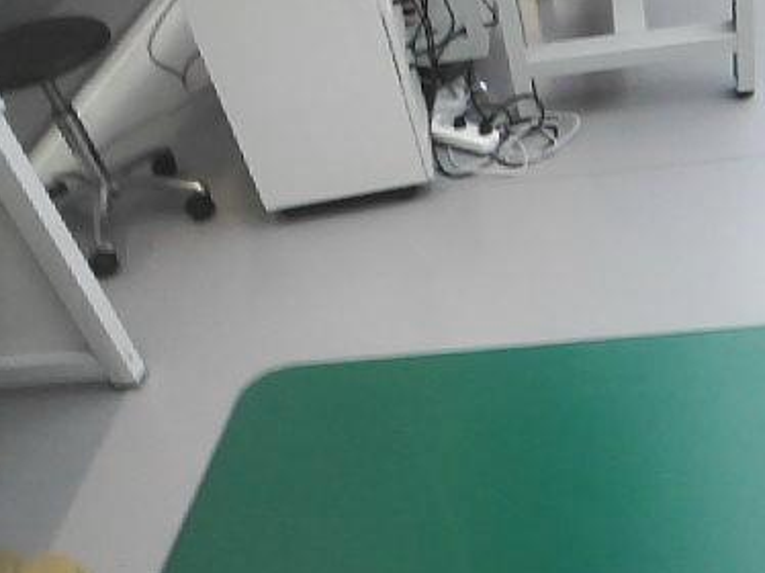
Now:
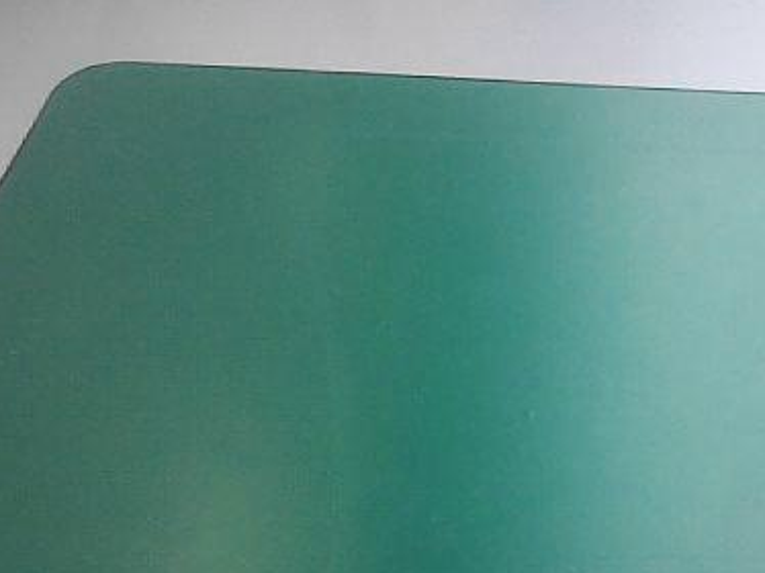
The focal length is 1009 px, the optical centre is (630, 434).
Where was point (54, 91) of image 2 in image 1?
[239, 395]
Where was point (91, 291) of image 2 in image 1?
[282, 569]
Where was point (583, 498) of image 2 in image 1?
out of view
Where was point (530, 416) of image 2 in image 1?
out of view
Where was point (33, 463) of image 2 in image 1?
out of view
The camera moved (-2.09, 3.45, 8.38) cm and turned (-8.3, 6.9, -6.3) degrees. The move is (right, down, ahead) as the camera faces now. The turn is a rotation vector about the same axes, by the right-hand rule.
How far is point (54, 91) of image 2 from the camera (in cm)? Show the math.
Match in image 1: (239, 395)
Lens distortion: too large to triangulate
Depth by eye ≈ 55.8 cm
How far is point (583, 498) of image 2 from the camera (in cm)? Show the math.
Match in image 1: out of view, so can't triangulate
Depth by eye ≈ 40.6 cm
